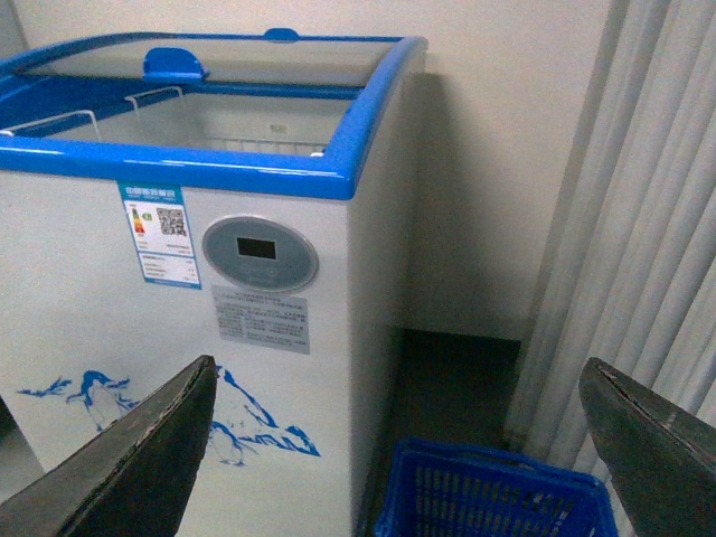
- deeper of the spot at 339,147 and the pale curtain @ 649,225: pale curtain @ 649,225
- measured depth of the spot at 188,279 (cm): 45.4
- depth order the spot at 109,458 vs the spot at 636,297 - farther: spot at 636,297
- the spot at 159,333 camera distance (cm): 50.5
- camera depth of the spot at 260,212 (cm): 39.5
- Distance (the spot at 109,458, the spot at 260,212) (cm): 34.1
